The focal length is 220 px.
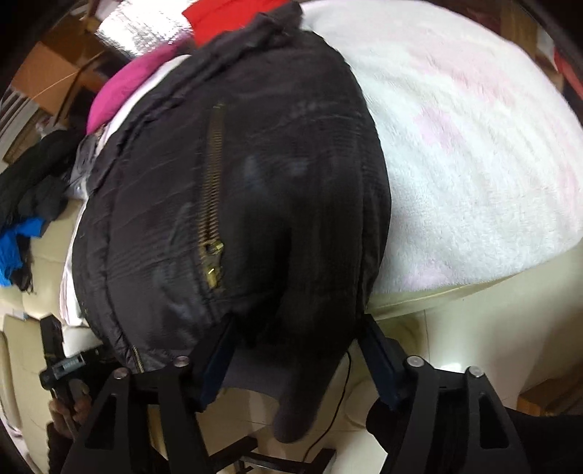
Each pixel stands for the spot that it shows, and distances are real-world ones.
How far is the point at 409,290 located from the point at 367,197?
54 millimetres

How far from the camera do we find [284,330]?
0.113m

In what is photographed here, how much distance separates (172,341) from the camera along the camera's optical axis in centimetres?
13.4

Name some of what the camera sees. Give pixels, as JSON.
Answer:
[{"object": "fluffy white-pink blanket", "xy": [474, 145]}]

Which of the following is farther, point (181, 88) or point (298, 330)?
point (181, 88)

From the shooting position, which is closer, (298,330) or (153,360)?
(298,330)

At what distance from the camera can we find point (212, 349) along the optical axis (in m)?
0.084

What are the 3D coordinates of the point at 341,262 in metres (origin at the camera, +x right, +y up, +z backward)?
(0.022, -0.003, -0.106)

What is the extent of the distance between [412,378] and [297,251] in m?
0.080

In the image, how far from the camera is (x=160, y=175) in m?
0.150

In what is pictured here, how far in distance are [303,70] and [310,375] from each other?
8.40 inches

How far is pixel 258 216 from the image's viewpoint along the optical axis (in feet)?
0.386

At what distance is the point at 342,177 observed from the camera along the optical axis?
0.110 meters

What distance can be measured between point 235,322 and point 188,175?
0.105 m

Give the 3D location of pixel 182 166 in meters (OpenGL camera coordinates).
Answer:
(-0.083, 0.067, -0.141)

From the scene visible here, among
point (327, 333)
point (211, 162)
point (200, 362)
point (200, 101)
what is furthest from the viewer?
point (200, 101)

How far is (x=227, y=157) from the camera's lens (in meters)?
0.130

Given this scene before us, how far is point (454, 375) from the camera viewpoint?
62 millimetres
